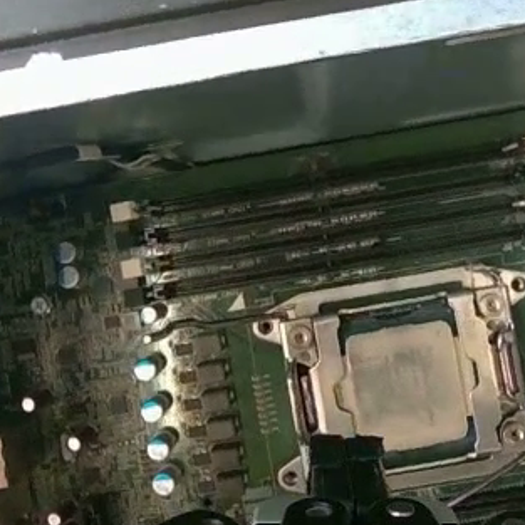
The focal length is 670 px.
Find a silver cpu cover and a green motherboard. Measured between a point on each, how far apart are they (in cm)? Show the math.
Silver cpu cover: pixel (408, 361), depth ≈ 23.5 cm
Green motherboard: pixel (113, 351), depth ≈ 24.7 cm
Gap in the image plane ≈ 10.8 cm
Depth gap = 24.7 - 23.5 = 1.2 cm
Straight-line distance = √(gap in the image plane² + depth gap²) = √(10.8² + 1.2²) = 10.9 cm
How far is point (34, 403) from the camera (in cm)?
23.6
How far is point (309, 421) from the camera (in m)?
0.24
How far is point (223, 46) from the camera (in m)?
0.10
